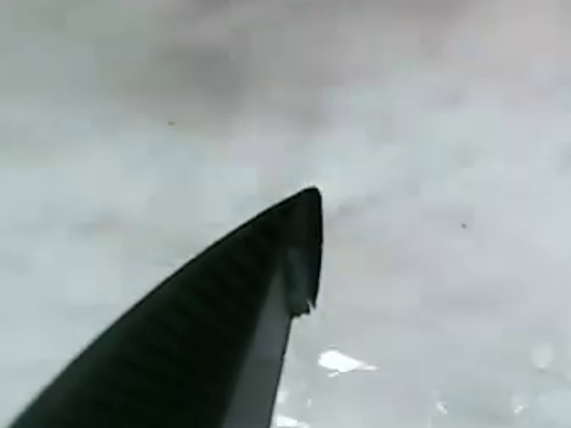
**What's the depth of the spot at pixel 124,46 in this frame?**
approx. 140 millimetres

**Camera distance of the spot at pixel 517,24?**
approx. 156 millimetres

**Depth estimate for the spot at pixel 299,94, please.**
approx. 154 millimetres

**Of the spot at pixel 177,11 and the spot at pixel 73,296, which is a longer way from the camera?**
the spot at pixel 73,296

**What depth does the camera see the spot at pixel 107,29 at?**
approx. 138 millimetres

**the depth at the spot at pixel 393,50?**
approx. 152 millimetres

